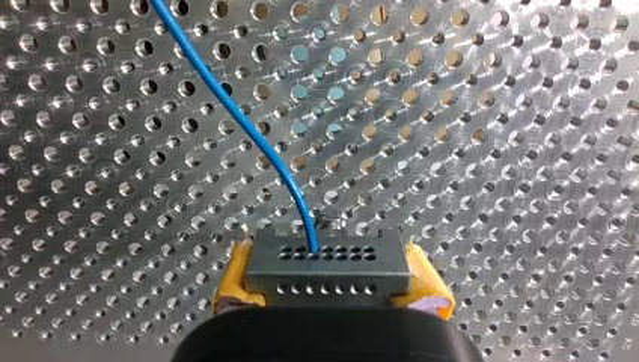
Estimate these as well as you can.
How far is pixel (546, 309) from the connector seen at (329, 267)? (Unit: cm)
That's roughly 24.1 centimeters.
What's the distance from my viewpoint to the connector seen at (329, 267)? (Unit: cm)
That's 11.3 centimeters.
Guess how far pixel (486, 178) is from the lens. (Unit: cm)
The camera is 26.2 centimeters from pixel (486, 178).
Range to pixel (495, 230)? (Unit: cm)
27.6 centimeters, roughly.
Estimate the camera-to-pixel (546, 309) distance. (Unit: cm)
The camera is 29.7 centimeters from pixel (546, 309).
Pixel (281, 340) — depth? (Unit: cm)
Depth: 7.7 centimeters.
